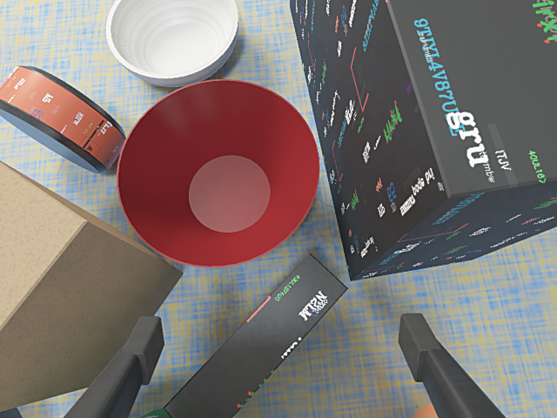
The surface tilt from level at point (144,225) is 59°.
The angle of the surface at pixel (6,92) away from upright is 74°.
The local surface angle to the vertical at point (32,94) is 82°.
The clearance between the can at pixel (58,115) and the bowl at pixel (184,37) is 45 mm.
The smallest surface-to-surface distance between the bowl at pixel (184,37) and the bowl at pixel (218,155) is 27 mm.
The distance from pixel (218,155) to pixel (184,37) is 121 mm.
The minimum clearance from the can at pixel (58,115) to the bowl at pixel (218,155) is 13 mm.
